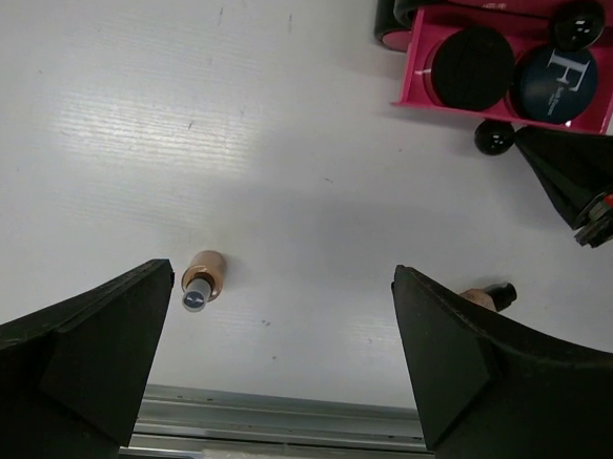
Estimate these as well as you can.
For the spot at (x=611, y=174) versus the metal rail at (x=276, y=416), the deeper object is the metal rail at (x=276, y=416).
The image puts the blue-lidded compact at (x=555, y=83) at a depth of 12.6 in.
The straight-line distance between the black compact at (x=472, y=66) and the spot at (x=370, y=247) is 7.6 in.
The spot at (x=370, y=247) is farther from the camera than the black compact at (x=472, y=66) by 4.7 in.
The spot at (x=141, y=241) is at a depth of 15.8 in.
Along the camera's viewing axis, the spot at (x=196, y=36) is 14.7 in out.
